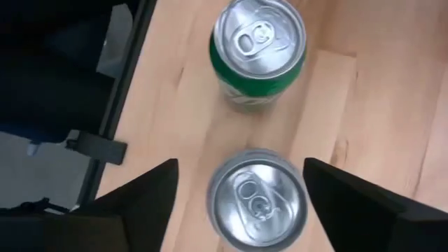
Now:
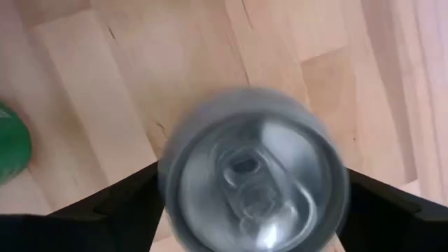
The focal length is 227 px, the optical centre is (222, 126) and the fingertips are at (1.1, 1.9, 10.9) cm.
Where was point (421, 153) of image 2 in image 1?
out of view
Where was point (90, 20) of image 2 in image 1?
[349, 63]
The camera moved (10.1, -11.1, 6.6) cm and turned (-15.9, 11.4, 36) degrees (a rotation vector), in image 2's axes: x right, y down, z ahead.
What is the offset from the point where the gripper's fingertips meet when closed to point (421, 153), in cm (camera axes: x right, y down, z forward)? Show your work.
Same point in image 1: out of view, so can't triangulate
Depth: about 22.3 cm
Right of the camera: about 19.8 cm
Down from the camera: about 2.7 cm
Offset = (right, down, depth) - fingertips = (19.8, 2.7, 22.3) - (1.1, 1.9, 10.9) = (18.7, 0.8, 11.4) cm
Would the fingertips close on that exact spot? no
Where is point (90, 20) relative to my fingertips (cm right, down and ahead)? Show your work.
Same point in image 1: (349, 63)
Lens distortion: small
With the camera's turn undone = (349, 63) rotated by (15.9, -11.4, -36) degrees = (228, -60)
Parallax in x = 228 - 90 = 138 px
Pixels from centre = 228 - 222 = 6 px
Depth = (focal length * move right - pixels from centre * move ahead) / parallax = (227 * 10.1 - 6 * 6.6) / 138 = (2292.7 - 39.6) / 138 = 2253.1 / 138 = 16.3 cm
Right of the camera: about -9.6 cm
Down from the camera: about -7.7 cm
Offset = (right, down, depth) - fingertips = (-9.6, -7.7, 16.3) - (1.1, 1.9, 10.9) = (-10.7, -9.6, 5.4) cm
Would the fingertips close on that exact spot? no
